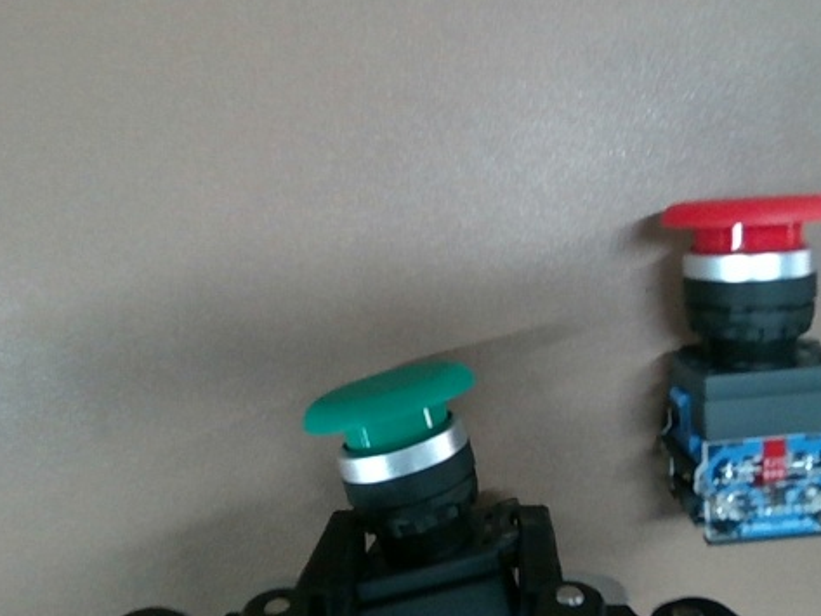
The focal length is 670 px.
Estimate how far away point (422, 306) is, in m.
0.164
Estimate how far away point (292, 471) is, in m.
0.167
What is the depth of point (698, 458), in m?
0.144
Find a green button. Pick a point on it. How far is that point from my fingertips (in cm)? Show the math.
Where the fingertips would meet: at (439, 543), depth ≈ 16.4 cm
Green button: at (387, 410), depth ≈ 13.4 cm
Ahead = object depth - fingertip depth = 13.4 - 16.4 = -3.0 cm
Right of the fingertips ≈ -0.8 cm
Down from the fingertips ≈ -3.8 cm
Distance = √(ahead² + right² + down²) = √((-3.0)² + (-0.8)² + (-3.8)²) = 4.9 cm
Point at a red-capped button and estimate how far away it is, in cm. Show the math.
Location: (731, 226)
Edge pixels: (750, 199), (753, 253)
Span in pixels = √((753 - 750)² + (253 - 199)²) = 54 px
True span ≈ 1.1 cm
Depth = focal length × true span / span in pixels = 670 × 1.1 / 54 = 13.6 cm
